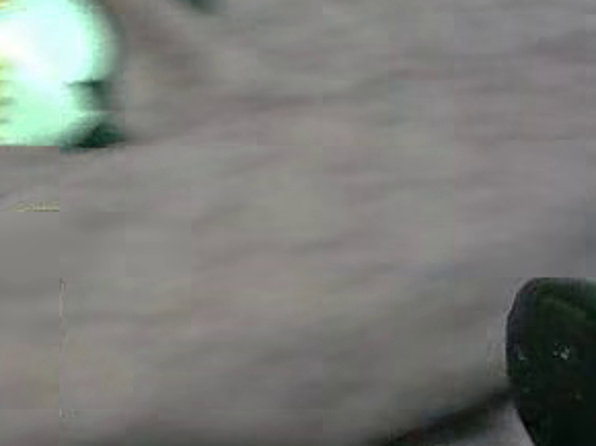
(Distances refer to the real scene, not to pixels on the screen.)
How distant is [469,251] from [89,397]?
0.271 feet

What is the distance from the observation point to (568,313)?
94mm

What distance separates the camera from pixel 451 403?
0.170 meters

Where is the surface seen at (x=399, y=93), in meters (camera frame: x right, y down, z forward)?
(0.024, -0.032, 0.210)

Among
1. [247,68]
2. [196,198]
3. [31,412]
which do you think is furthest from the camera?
[247,68]

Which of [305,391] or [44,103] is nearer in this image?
[305,391]

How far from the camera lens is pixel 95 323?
0.490 ft

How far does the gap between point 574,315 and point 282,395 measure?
0.073 metres

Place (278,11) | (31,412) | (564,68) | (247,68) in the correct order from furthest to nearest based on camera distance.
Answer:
(278,11)
(247,68)
(564,68)
(31,412)

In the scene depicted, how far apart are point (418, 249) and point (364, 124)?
0.123 ft

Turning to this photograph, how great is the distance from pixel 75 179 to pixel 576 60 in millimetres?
140

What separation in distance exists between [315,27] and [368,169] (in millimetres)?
167

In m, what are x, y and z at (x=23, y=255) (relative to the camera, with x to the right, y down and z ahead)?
(-0.052, 0.006, 0.155)

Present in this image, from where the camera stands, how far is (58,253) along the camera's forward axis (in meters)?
0.156

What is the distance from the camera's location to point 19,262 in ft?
0.506

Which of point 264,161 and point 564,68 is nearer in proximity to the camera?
point 264,161

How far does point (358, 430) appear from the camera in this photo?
0.160 metres

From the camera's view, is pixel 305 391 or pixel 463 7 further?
pixel 463 7

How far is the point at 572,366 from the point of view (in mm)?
92

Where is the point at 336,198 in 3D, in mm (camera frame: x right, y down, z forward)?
(7, -5, 178)

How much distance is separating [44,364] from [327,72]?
0.651 feet

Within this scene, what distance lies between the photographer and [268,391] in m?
0.154

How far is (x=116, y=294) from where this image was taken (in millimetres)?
153
